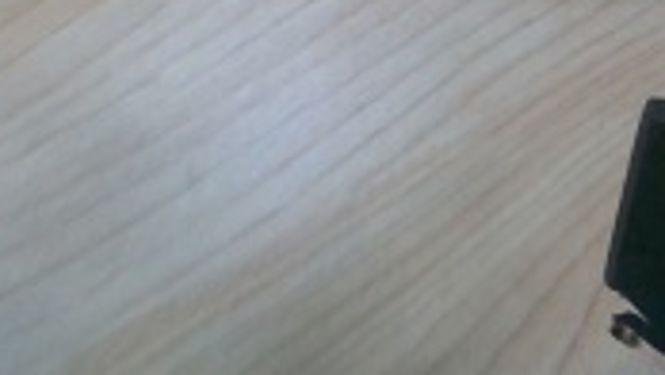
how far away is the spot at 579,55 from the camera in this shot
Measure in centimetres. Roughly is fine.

approximately 17 centimetres

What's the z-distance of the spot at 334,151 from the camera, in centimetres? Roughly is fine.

approximately 14 centimetres

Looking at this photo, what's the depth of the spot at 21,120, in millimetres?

approximately 127 millimetres

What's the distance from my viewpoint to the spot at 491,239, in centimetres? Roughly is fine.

approximately 14 centimetres

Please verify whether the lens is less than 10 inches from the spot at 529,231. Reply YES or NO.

YES

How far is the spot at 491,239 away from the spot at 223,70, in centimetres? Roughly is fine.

approximately 5 centimetres

